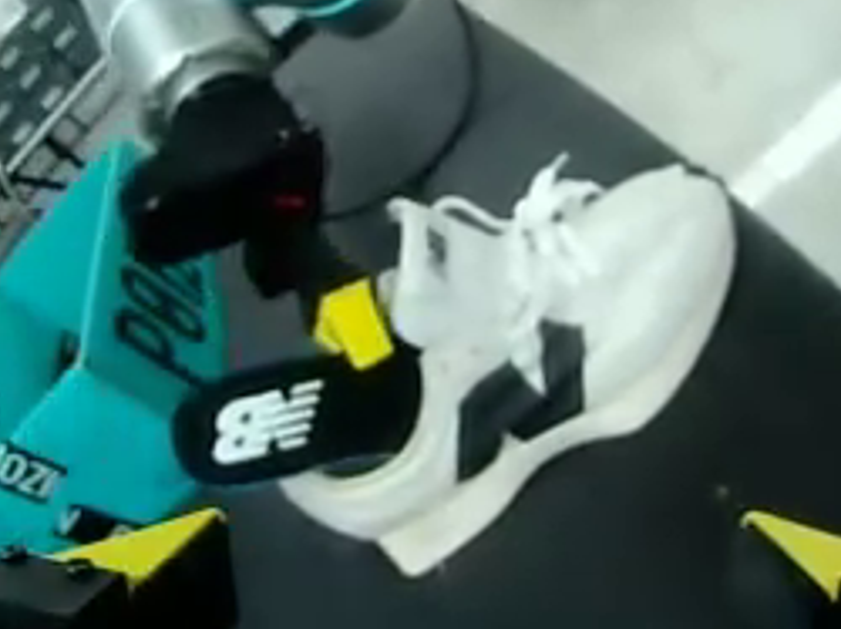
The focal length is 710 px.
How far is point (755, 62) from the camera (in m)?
1.587
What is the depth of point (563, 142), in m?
0.547
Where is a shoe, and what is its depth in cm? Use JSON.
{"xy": [556, 321], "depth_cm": 35.3}
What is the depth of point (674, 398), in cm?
36.9
